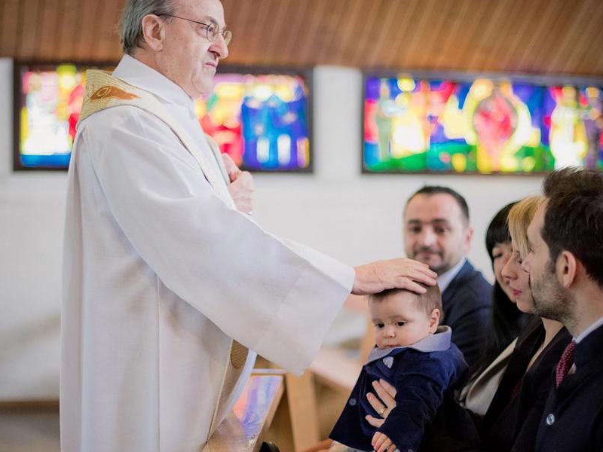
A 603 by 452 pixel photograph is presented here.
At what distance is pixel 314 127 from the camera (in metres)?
5.85

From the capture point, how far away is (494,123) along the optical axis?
5.98 metres

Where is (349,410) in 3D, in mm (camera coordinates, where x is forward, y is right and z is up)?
(2174, 131, -504)

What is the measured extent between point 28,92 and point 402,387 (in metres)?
4.47

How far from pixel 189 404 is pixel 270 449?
34 cm

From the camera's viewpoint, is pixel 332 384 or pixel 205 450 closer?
pixel 205 450

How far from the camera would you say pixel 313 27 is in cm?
555

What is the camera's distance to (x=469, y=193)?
20.0ft

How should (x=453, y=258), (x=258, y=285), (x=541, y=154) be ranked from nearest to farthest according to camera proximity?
(x=258, y=285) → (x=453, y=258) → (x=541, y=154)

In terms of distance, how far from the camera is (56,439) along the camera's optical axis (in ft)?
16.6

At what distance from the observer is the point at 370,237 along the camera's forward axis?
19.7ft

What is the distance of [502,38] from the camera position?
18.9 feet

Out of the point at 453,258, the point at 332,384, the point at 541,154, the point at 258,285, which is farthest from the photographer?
the point at 541,154

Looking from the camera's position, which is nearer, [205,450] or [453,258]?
[205,450]

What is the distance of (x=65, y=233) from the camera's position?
6.62ft

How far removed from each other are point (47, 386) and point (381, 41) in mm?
3448

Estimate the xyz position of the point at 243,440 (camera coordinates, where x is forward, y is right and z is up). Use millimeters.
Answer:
(1898, -137, -510)

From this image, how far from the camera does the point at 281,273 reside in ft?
5.99

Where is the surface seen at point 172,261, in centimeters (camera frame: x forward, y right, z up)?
(181, -29, -8)

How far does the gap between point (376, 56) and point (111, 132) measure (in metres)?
4.14

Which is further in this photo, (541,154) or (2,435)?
(541,154)

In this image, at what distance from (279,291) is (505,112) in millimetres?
4568

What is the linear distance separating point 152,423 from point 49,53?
4.31 m
